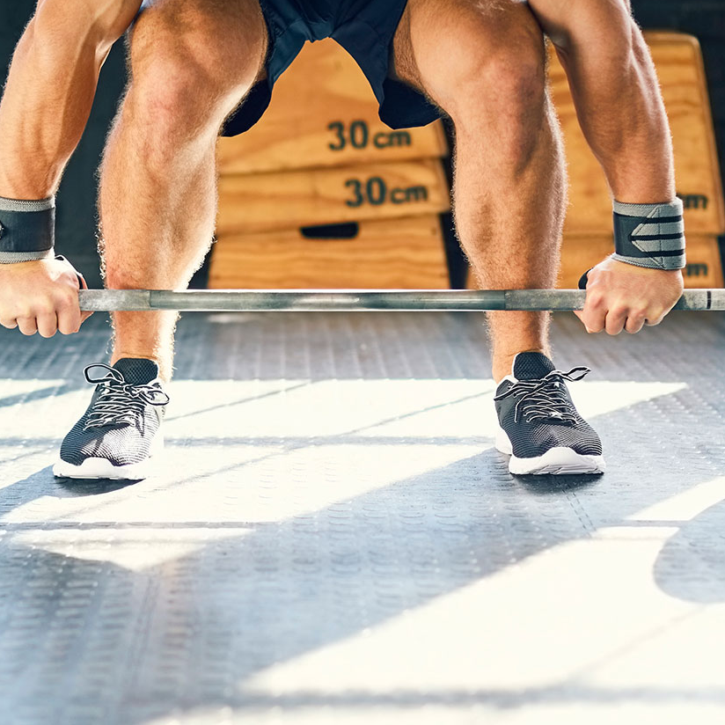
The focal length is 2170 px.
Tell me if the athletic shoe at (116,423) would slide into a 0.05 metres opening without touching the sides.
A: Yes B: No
B
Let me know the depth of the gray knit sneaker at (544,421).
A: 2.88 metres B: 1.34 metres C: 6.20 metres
A
